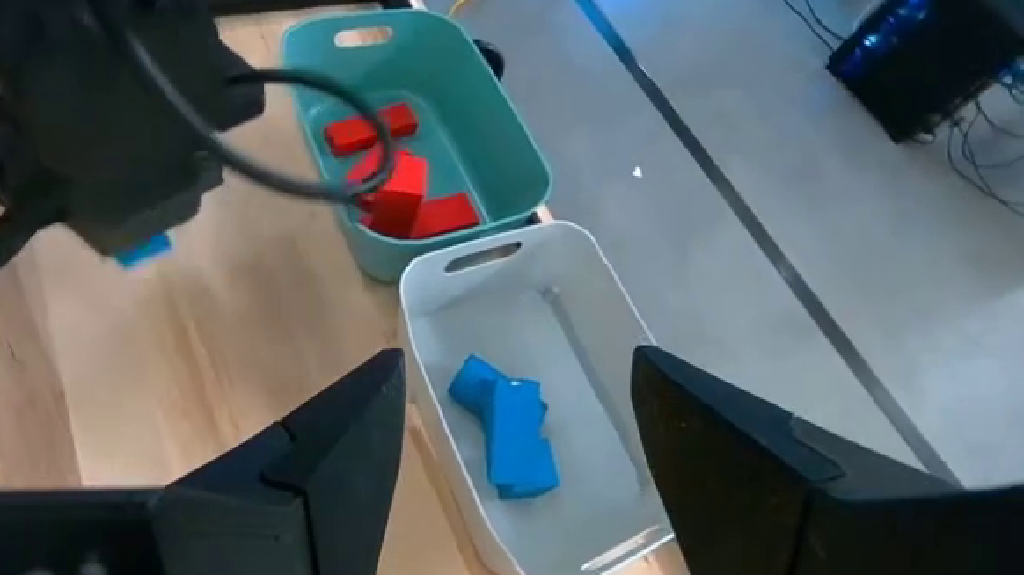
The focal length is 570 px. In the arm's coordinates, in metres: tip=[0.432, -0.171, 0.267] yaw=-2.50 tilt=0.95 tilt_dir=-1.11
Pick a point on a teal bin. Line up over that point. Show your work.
Teal bin: at (424, 113)
Spot straight below the gripper: (379, 550)
Offset right in the picture ≈ 0.007 m
Offset up in the picture ≈ 0.348 m
Picture right, in the arm's axes = (cos(yaw), sin(yaw)) = (cos(-2.50), sin(-2.50)) = (-0.801, -0.598)
Picture up, in the arm's axes = (-sin(yaw), cos(yaw)) = (0.598, -0.801)
Move = offset right × picture right + offset up × picture up = 0.007 × (-0.801, -0.598) + 0.348 × (0.598, -0.801) = (0.202, -0.283) m
Target = tip + move = (0.432, -0.171) + (0.202, -0.283) = (0.634, -0.454) m
Distance to move = √(0.202² + (-0.283)²) = 0.348 m
Already lined up (within 0.02 m)? 0.348 ≥ 0.02, so no
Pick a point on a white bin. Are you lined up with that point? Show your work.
White bin: at (604, 334)
Spot straight below the gripper: (379, 550)
Offset right in the picture ≈ 0.137 m
Offset up in the picture ≈ 0.133 m
Picture right, in the arm's axes = (cos(yaw), sin(yaw)) = (cos(-2.50), sin(-2.50)) = (-0.801, -0.598)
Picture up, in the arm's axes = (-sin(yaw), cos(yaw)) = (0.598, -0.801)
Move = offset right × picture right + offset up × picture up = 0.137 × (-0.801, -0.598) + 0.133 × (0.598, -0.801) = (-0.030, -0.188) m
Target = tip + move = (0.432, -0.171) + (-0.030, -0.188) = (0.402, -0.359) m
Distance to move = √((-0.030)² + (-0.188)²) = 0.190 m
Lined up (within 0.02 m)? 0.190 ≥ 0.02, so no
